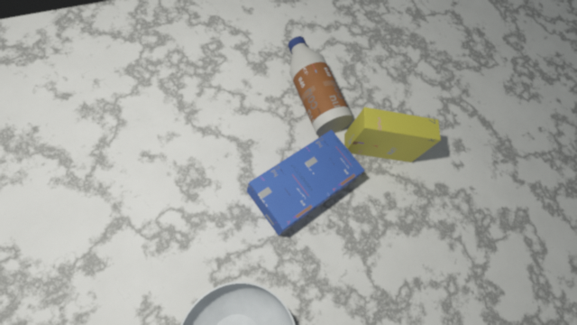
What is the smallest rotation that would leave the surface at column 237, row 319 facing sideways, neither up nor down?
89°

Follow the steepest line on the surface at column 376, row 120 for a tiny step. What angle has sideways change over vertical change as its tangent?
90°

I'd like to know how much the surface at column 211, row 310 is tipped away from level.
40°

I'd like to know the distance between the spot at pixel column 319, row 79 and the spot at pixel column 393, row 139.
6 inches

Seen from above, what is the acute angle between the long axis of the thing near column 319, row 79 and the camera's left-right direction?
69°

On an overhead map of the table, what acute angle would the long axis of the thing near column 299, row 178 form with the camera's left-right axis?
37°

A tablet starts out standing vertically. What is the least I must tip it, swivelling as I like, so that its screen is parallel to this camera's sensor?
65°

